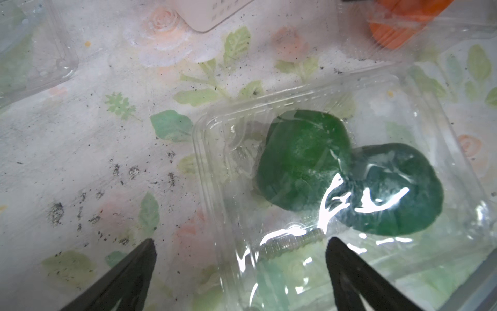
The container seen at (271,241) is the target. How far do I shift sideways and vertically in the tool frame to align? 2.5 centimetres to the right; 4.9 centimetres down
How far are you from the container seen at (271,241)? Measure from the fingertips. 6.9 centimetres
